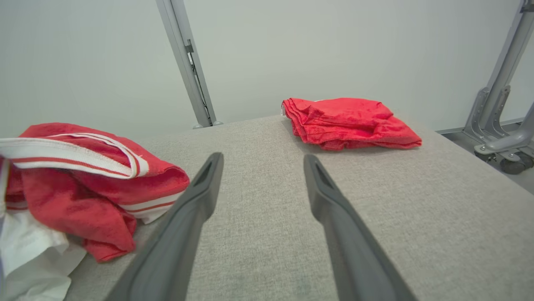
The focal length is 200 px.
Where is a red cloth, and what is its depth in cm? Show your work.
Position in the image: (340, 123)
Edges: (292, 124), (405, 124)
Size in the image = 405 - 292 = 113 px
True size ≈ 14.9 cm
Distance from the camera = focal length × true size / size in the image = 200 × 14.9 / 113 = 26.4 cm
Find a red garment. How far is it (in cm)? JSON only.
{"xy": [91, 183], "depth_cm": 16.3}
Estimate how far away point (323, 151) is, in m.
0.276
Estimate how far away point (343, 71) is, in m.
0.639
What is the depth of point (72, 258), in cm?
17.3
